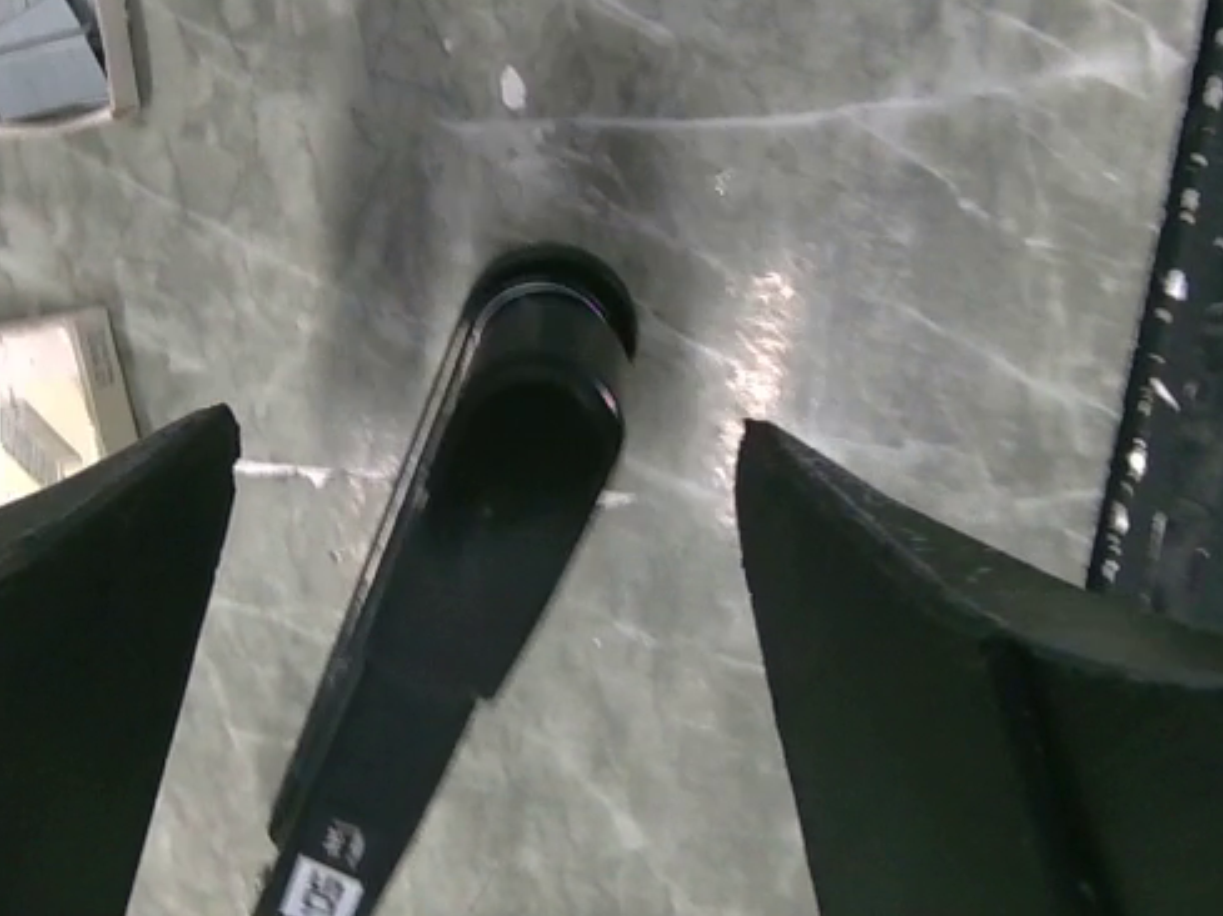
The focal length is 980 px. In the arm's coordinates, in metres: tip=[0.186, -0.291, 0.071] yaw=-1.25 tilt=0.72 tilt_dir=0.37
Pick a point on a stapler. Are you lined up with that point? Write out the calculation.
Stapler: at (476, 569)
Going straight down, the gripper lands at: (483, 440)
Gap right in the picture ≈ -0.001 m
Gap up in the picture ≈ -0.022 m
Picture right, in the arm's axes = (cos(yaw), sin(yaw)) = (cos(-1.25), sin(-1.25)) = (0.315, -0.949)
Picture up, in the arm's axes = (-sin(yaw), cos(yaw)) = (0.949, 0.315)
Move = gap right * picture right + gap up * picture up = -0.001 * (0.315, -0.949) + (-0.022) * (0.949, 0.315) = (-0.021, -0.006) m
Goal = tip + move = (0.186, -0.291) + (-0.021, -0.006) = (0.165, -0.297) m
Length of the move = sqrt((-0.021)^2 + (-0.006)^2) = 0.022 m
Lined up (within 0.02 m)? 0.022 >= 0.02, so no
